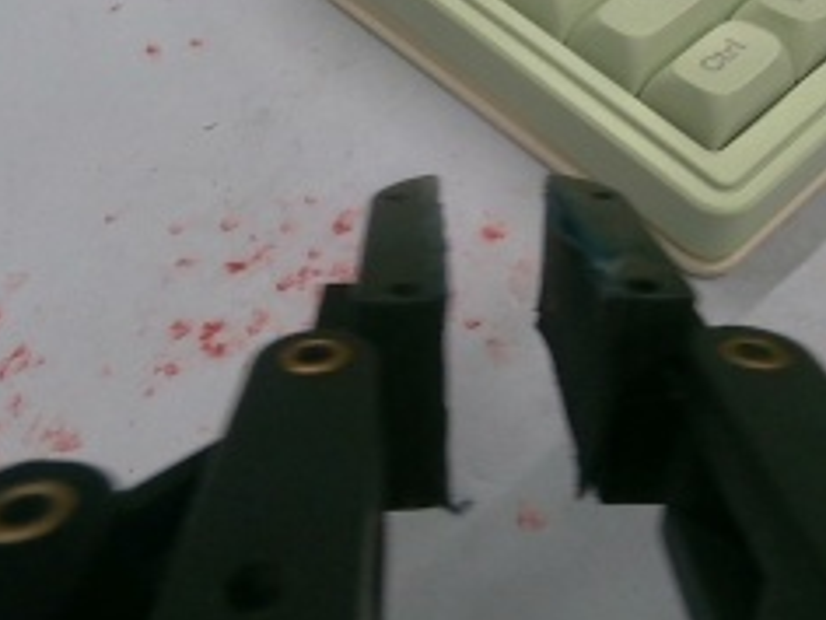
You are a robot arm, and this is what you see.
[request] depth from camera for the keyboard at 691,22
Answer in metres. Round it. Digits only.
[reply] 0.14
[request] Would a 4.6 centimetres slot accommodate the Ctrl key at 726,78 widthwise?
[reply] Yes
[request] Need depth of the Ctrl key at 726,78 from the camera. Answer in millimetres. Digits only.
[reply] 131
